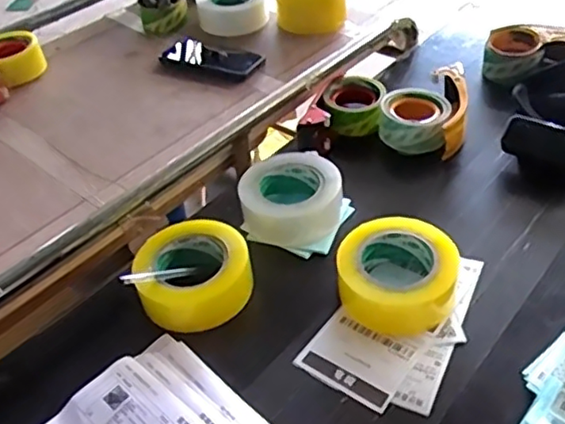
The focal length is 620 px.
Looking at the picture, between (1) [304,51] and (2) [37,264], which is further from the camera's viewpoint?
(1) [304,51]

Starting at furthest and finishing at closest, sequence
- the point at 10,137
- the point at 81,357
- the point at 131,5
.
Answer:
the point at 131,5, the point at 10,137, the point at 81,357

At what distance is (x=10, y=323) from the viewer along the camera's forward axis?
599 mm

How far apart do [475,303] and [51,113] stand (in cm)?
50.3

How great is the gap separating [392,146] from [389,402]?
1.132 ft

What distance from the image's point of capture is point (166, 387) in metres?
0.555

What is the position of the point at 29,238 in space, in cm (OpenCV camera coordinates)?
(-24.9, 2.6, 61.9)

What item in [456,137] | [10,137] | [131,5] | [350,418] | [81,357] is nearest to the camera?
[350,418]

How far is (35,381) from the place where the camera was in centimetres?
59.1

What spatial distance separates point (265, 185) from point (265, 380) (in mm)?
225

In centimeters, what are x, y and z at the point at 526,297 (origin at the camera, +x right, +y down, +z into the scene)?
(24.5, 8.6, 62.3)

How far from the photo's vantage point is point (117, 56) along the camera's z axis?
2.725 ft

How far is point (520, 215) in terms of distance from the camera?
27.79 inches

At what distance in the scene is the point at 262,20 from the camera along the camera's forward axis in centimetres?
90.6

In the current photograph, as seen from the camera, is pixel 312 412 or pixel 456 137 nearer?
pixel 312 412

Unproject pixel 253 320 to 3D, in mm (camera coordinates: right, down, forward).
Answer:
(-29, 109, 627)

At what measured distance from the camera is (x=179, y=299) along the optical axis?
0.597 m

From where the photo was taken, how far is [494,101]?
87.8 cm

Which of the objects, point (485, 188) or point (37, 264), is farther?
point (485, 188)

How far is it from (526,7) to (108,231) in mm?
1885

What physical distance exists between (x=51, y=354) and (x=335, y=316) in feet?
0.900

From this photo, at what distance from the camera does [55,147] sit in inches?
26.92

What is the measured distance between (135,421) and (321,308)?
8.01 inches
